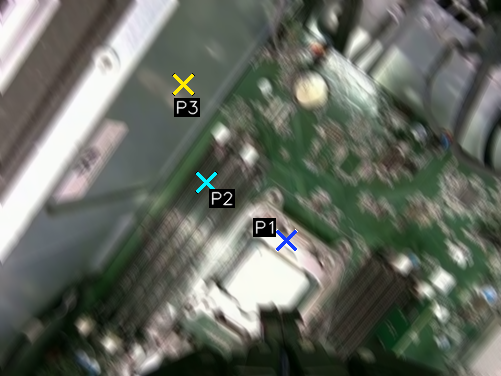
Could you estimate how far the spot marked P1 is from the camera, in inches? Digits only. 8.5
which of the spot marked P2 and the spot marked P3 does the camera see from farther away spot marked P2
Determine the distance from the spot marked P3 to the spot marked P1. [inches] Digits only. 4.6
